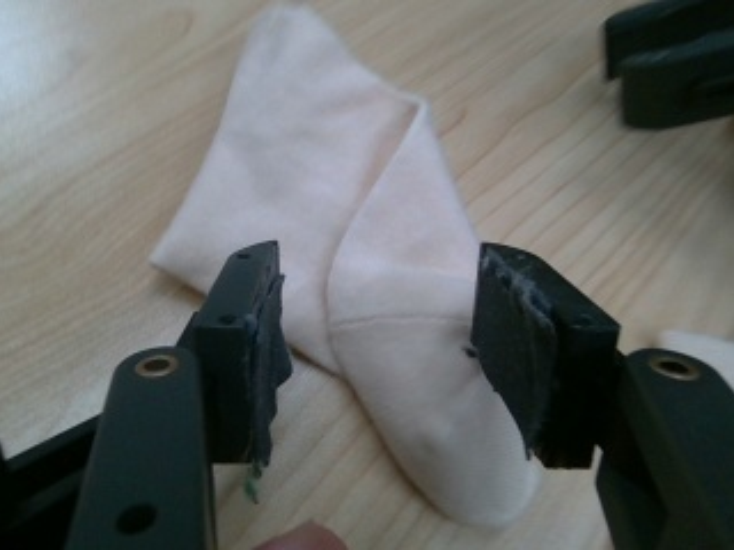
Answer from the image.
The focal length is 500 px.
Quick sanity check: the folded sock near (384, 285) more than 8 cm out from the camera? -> Yes.
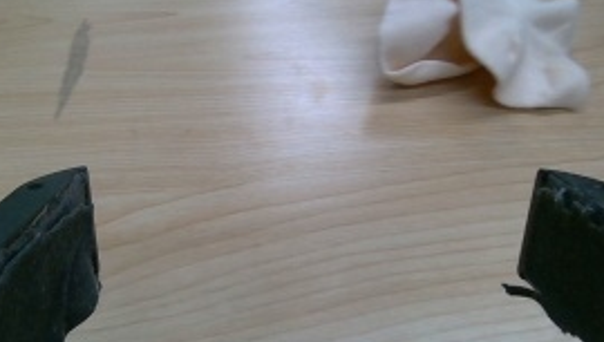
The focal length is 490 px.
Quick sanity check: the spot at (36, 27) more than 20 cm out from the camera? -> Yes.
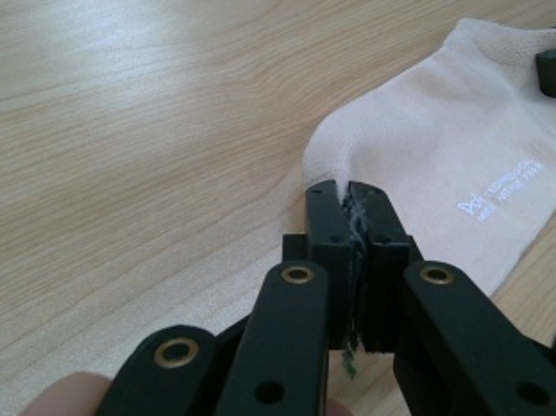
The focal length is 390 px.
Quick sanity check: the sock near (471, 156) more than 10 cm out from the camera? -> Yes.
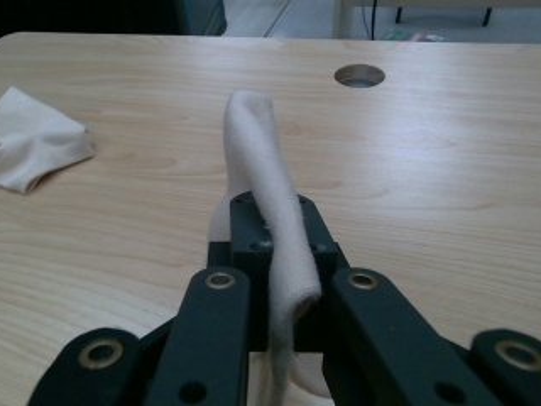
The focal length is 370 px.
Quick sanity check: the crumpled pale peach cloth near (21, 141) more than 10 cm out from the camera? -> Yes.
